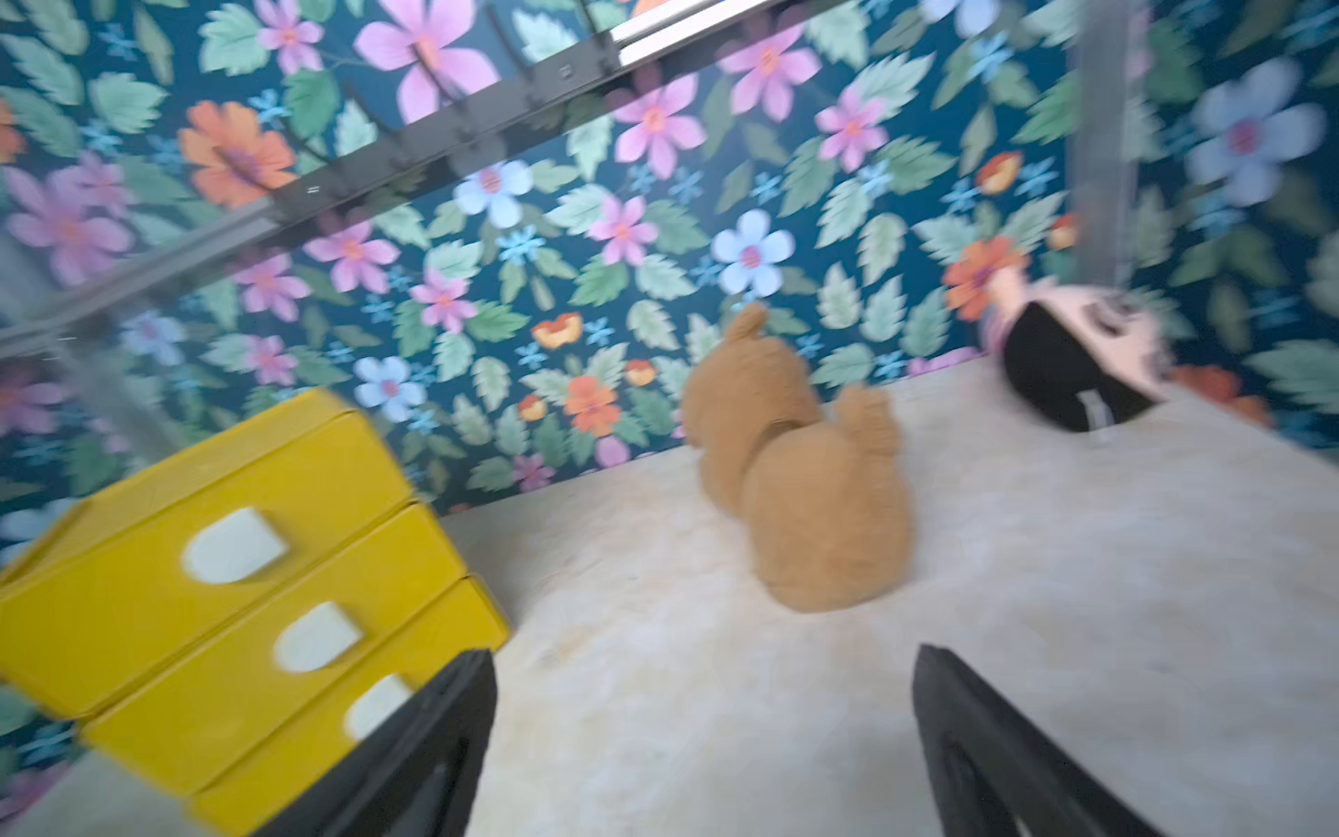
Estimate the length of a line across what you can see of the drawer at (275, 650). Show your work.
Physical size ≈ 6.6 cm
Endpoints: (250, 614), (310, 699)
Size in pixels = √((310 - 250)² + (699 - 614)²) = 104 px
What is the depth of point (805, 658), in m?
0.30
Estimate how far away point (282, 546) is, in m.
0.27
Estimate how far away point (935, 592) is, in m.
0.31
